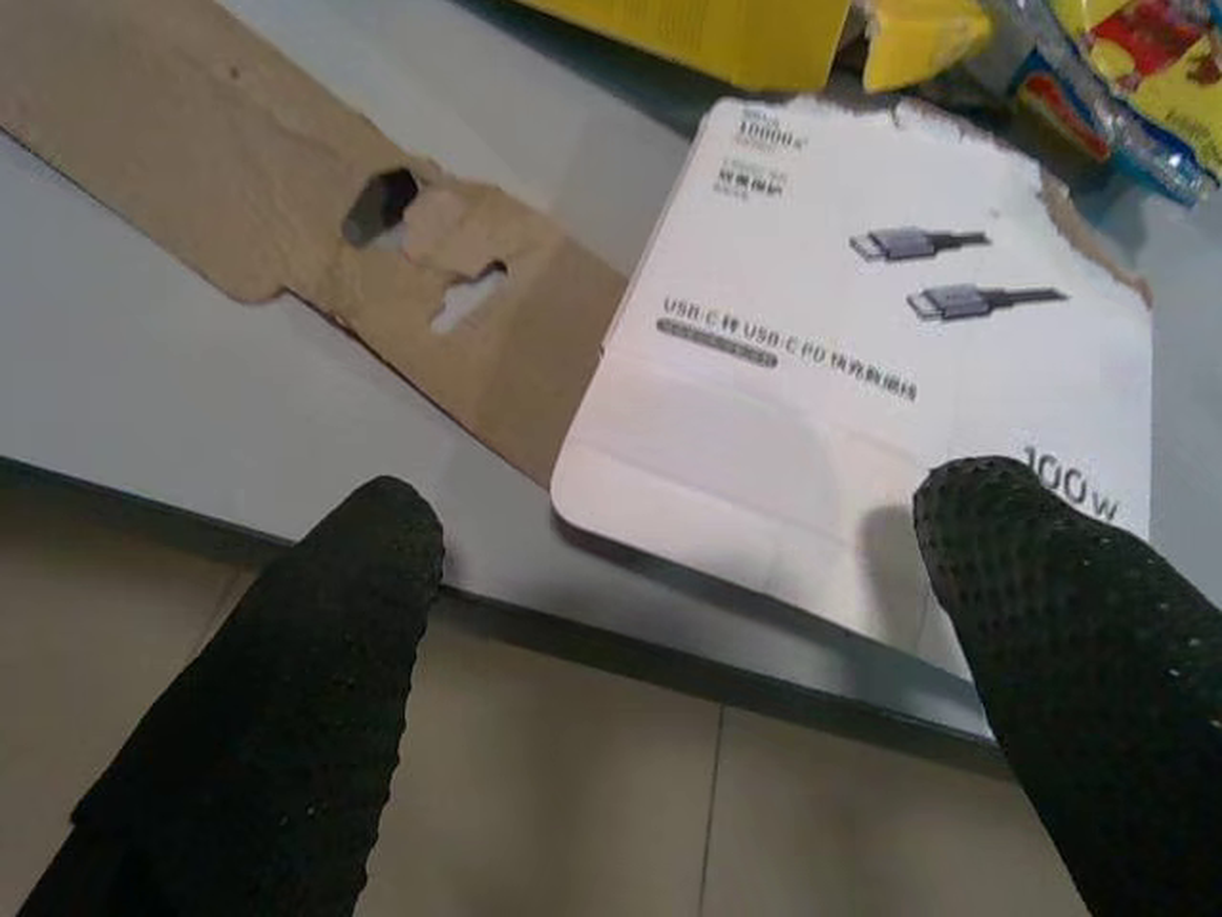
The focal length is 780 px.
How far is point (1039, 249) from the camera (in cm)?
16.1
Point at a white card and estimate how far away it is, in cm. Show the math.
Position in the image: (860, 383)
Edges: (634, 274), (1151, 468)
Size in pixels = √((1151 − 634)² + (468 − 274)²) = 552 px
True size ≈ 10.1 cm
Distance from the camera = focal length × true size ÷ size in pixels = 780 × 10.1 ÷ 552 = 14.3 cm
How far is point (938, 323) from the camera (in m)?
0.14
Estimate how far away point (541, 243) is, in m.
0.16
